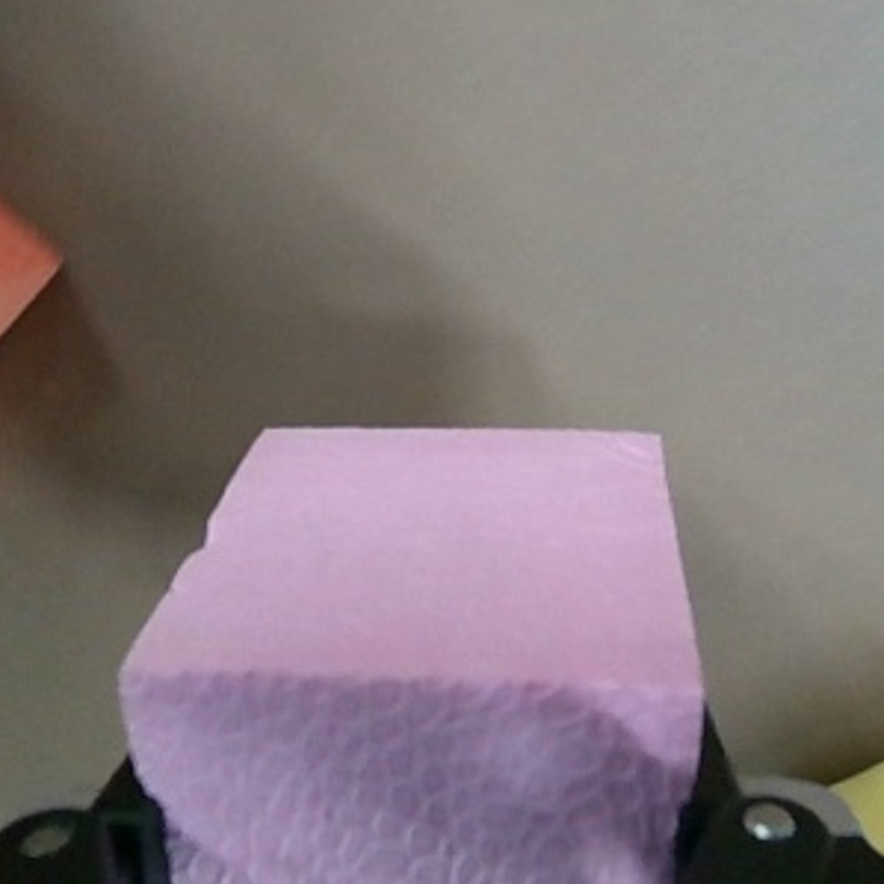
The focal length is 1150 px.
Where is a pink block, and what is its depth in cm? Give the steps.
Position in the image: (412, 699)
Opposite edges: (125, 712), (702, 712)
Size in pixels = 702 - 125 = 577 px
Physical size ≈ 5.8 cm
Distance = focal length · physical size / size in pixels = 1150 · 5.8 / 577 = 11.6 cm
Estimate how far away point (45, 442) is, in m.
0.245
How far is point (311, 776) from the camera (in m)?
0.115
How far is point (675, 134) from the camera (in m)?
0.222
